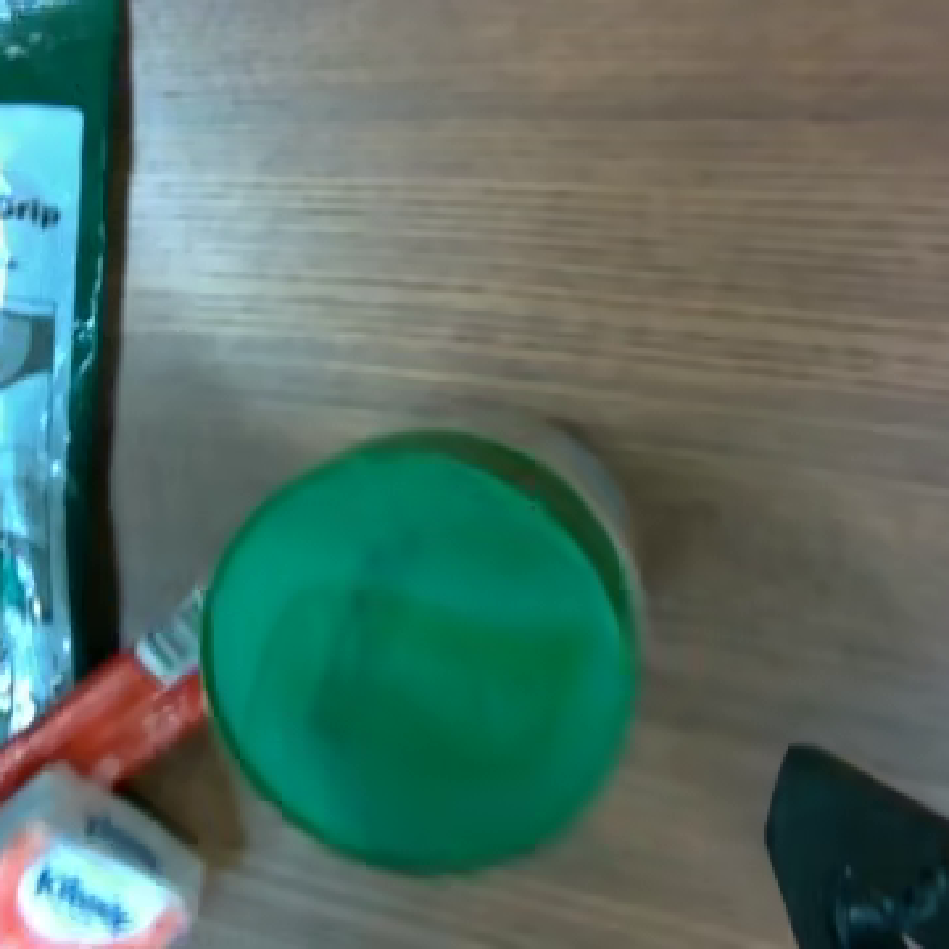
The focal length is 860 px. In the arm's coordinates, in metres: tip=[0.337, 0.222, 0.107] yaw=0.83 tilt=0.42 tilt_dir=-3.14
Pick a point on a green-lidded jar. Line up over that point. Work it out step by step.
Green-lidded jar: at (423, 628)
Spot straight below the gripper: (421, 684)
Offset right in the picture: about 0.000 m
Offset up in the picture: about 0.008 m
Picture right, in the arm's axes = (cos(yaw), sin(yaw)) = (cos(0.83), sin(0.83)) = (0.675, 0.738)
Picture up, in the arm's axes = (-sin(yaw), cos(yaw)) = (-0.738, 0.675)
Move = offset right * picture right + offset up * picture up = 0.000 * (0.675, 0.738) + 0.008 * (-0.738, 0.675) = (-0.006, 0.005) m
New position = tip + move = (0.337, 0.222) + (-0.006, 0.005) = (0.331, 0.227) m
Distance to move = sqrt((-0.006)^2 + 0.005^2) = 0.008 m
Already lined up (within 0.02 m)? 0.008 < 0.02, so yes
